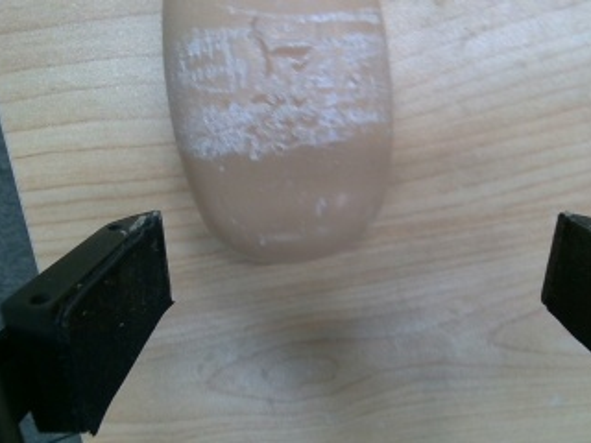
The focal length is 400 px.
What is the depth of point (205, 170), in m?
0.10
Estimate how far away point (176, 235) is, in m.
0.13
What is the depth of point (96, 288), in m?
0.07
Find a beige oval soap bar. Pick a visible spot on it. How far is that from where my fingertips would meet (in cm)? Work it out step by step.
Where the fingertips would meet: at (348, 248), depth ~ 11.4 cm
Beige oval soap bar: at (277, 69), depth ~ 9.2 cm
Forward = object depth - fingertip depth = 9.2 - 11.4 = -2.2 cm
Right of the fingertips ~ -1.8 cm
Down from the fingertips ~ -4.3 cm
Total distance = sqrt(forward**2 + right**2 + down**2) = sqrt((-2.2)**2 + (-1.8)**2 + (-4.3)**2) = 5.2 cm
